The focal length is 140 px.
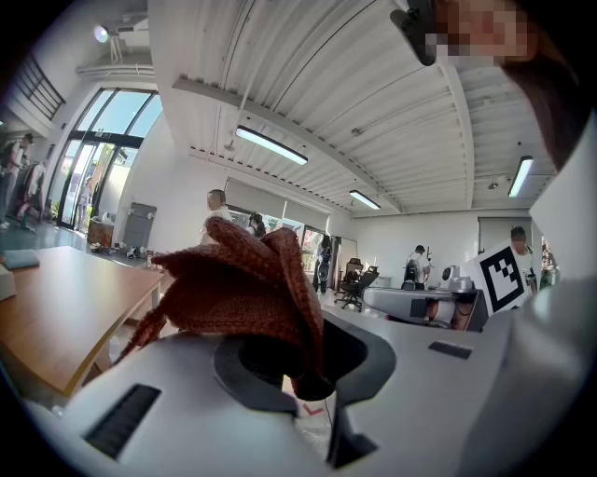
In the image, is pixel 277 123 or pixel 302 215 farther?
pixel 302 215

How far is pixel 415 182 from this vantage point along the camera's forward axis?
2.516 meters

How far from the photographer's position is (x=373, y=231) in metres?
4.670

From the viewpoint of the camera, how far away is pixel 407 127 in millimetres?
1364

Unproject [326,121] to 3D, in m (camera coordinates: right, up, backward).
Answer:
(0.403, 1.717, -1.707)

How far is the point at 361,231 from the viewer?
508.4 cm

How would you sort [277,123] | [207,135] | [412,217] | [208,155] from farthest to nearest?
[412,217]
[208,155]
[207,135]
[277,123]

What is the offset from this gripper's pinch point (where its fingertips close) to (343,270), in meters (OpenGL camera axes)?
(1.538, -1.063, -4.531)

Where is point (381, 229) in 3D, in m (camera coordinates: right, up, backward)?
(2.858, 0.292, -4.428)

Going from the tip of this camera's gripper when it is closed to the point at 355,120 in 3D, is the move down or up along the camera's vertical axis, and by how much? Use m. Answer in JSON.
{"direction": "up", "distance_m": 1.718}

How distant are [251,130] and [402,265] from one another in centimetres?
486.9

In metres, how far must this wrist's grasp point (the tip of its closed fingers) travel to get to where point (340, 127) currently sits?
2.467

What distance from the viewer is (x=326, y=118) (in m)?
1.655

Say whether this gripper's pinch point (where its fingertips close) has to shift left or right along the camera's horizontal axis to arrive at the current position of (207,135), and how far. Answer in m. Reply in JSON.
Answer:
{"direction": "left", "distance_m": 1.858}

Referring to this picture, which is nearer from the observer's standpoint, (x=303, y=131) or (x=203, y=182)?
(x=303, y=131)

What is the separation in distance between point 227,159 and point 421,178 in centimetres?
456.6

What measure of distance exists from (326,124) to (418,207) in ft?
12.108

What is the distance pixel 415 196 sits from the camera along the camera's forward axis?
10.062 ft

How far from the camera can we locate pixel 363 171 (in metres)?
2.737

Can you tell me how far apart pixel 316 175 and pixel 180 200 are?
3.360 metres

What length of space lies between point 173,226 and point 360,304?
478.9cm

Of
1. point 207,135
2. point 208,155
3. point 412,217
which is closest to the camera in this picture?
point 207,135

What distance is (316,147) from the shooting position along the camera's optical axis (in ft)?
6.745

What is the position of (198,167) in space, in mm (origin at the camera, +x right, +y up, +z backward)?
(-2481, 1762, -2848)

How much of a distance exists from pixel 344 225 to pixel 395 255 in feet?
6.993

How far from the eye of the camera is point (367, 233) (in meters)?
4.891

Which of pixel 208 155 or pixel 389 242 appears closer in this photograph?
pixel 208 155
